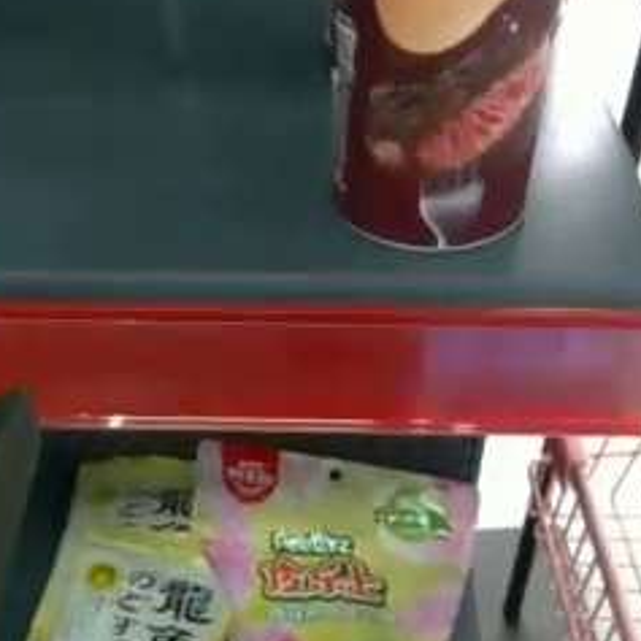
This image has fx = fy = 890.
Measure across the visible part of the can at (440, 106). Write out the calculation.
Actual span ≈ 6.0 cm
Opposite edges: (334, 106), (542, 106)
Span in the image = 542 - 334 = 208 px
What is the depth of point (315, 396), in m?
0.275
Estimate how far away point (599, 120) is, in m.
0.333
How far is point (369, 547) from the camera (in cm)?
51.8
